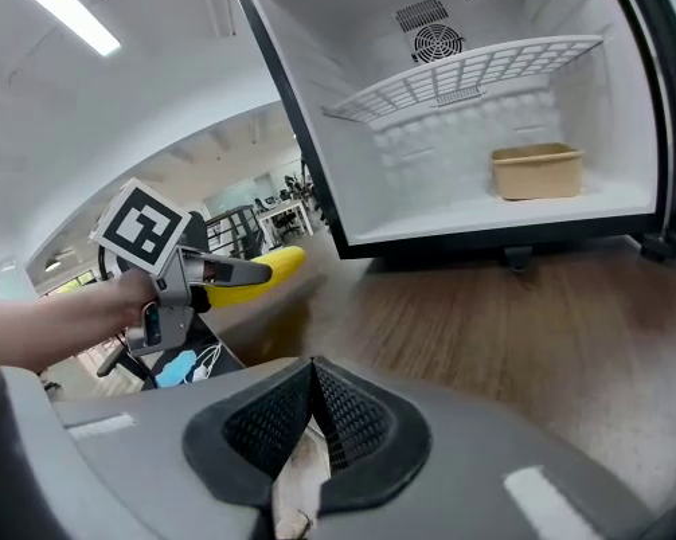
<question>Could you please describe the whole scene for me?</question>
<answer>A wide-angle view from a gripper shows an open, white-lined fridge on a wooden surface, with a wire shelf and a tan container inside. On the left, a person's hand is on another gripper device that has a square black-and-white marker, next to a yellow object. Behind it is a bright room with desks and chairs.</answer>
<question>quick q: the spot at [343, 331] farther from cam than the fridge located at [476, 94]? (yes/no)</question>
<answer>No</answer>
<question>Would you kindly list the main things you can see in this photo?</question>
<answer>There is an open fridge with a wire shelf and a tan container, a wooden surface, a hand with a gripper device carrying a black-and-white marker, a yellow object, and a dark gripper in the foreground.</answer>
<question>Need the farther of the spot at [497, 308] and the point located at [280, 263] from the camera.</question>
<answer>point located at [280, 263]</answer>
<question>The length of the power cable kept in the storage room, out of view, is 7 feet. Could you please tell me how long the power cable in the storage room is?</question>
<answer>7 feet</answer>
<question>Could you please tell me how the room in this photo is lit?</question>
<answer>Brightly, with a ceiling light visible</answer>
<question>Please give distance of the point located at [280, 263] from the fridge located at [476, 94]. I need it in cm. Just the number.</question>
<answer>44.1</answer>
